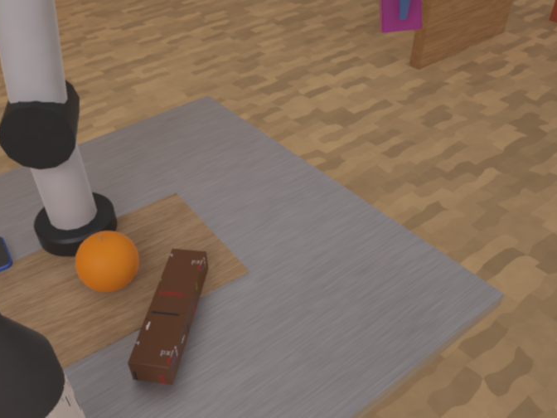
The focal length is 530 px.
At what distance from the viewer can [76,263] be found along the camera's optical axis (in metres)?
0.677

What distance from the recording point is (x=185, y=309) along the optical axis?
0.643m

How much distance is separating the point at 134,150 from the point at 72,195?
27.2cm

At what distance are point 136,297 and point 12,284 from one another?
0.599 ft

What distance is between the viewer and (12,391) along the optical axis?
0.384 m

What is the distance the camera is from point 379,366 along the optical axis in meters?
0.629

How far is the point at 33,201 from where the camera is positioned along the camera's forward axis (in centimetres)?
86.4

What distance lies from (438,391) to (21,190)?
1075 millimetres

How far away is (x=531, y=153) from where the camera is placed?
2.132 meters

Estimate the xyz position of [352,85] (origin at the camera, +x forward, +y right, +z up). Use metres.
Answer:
(2.584, 0.357, 0.597)

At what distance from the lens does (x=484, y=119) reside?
7.644 ft

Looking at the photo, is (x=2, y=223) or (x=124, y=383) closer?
(x=124, y=383)

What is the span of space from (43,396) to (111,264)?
271 mm

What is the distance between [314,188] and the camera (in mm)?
889

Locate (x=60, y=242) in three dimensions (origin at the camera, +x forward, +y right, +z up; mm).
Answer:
(740, -314, -48)

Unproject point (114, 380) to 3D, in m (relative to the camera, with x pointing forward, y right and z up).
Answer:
(0.611, -0.193, -0.202)

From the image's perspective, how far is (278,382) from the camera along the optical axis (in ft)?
2.006

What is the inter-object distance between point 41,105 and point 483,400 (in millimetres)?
1213

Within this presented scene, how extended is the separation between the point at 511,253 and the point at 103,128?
170.1cm
